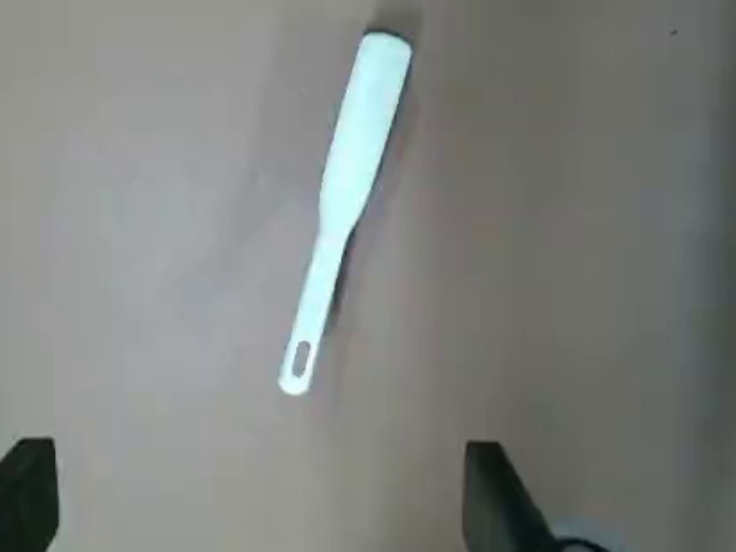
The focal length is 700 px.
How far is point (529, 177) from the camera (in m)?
0.57
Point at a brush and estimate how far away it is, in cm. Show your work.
Position in the image: (334, 208)
Edge pixels: (280, 390), (393, 32)
Span in the image = √((393 - 280)² + (390 - 32)²) = 375 px
True span ≈ 27.8 cm
Depth = focal length · true span / span in the image = 700 · 27.8 / 375 = 51.9 cm
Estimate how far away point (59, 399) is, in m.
0.62
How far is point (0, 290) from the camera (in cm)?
60.3
